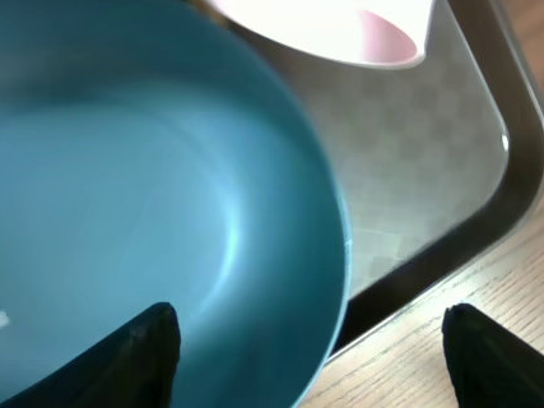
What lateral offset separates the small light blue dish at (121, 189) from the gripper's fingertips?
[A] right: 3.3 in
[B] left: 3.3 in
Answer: [B]
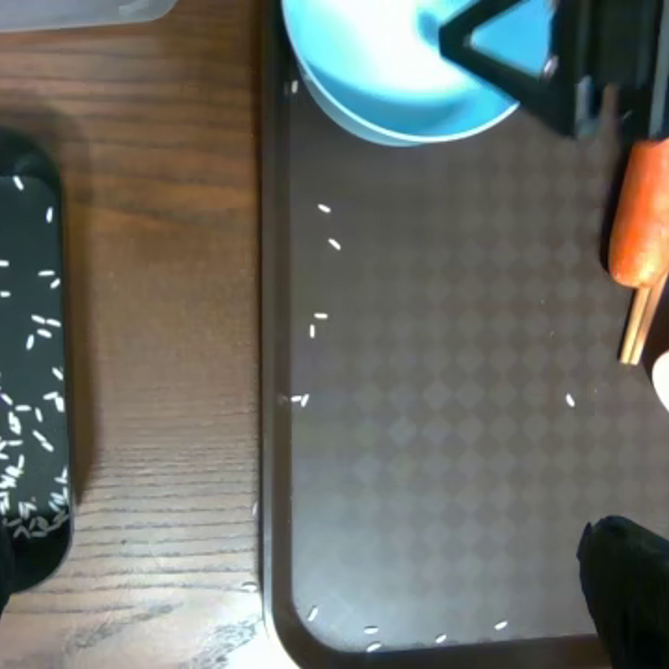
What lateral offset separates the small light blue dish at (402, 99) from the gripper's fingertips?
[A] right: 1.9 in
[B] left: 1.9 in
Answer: [A]
